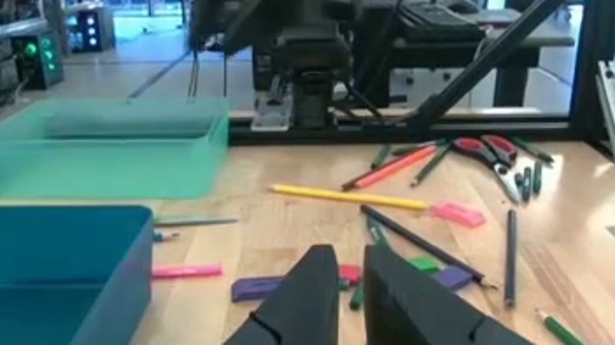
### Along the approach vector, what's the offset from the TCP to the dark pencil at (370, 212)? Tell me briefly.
Looks like 411 mm.

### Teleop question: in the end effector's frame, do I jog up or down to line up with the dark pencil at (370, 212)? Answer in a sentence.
You'd move down.

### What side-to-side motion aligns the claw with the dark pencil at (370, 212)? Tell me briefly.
Around 58 mm to the right.

